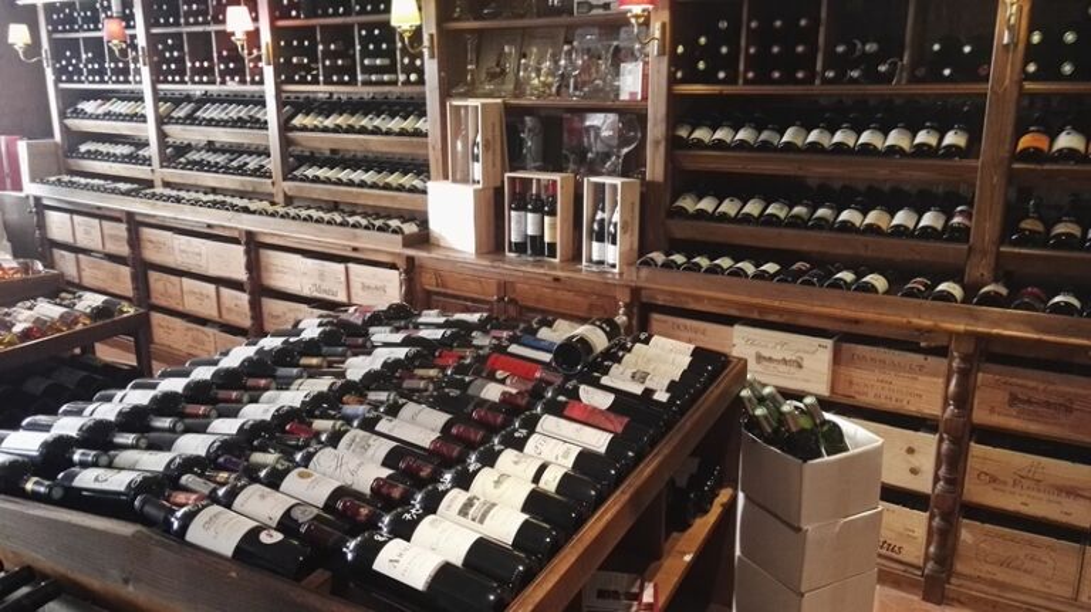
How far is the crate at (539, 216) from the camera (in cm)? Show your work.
Endpoints: (539, 171), (539, 259)
Actual span: about 36.6 cm
Span in the image = 259 - 171 = 88 px
Focal length: about 810 px
Depth = focal length * actual span / span in the image = 810 * 36.6 / 88 = 336.9 cm
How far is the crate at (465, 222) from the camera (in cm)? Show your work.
Endpoints: (461, 183), (461, 252)
Actual span: about 30.3 cm
Span in the image = 252 - 183 = 69 px
Depth = focal length * actual span / span in the image = 810 * 30.3 / 69 = 355.7 cm
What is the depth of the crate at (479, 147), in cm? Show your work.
Endpoints: (475, 98), (476, 185)
Actual span: about 36.4 cm
Span in the image = sqrt((476 - 475)^2 + (185 - 98)^2) = 87 px
Depth = focal length * actual span / span in the image = 810 * 36.4 / 87 = 338.9 cm
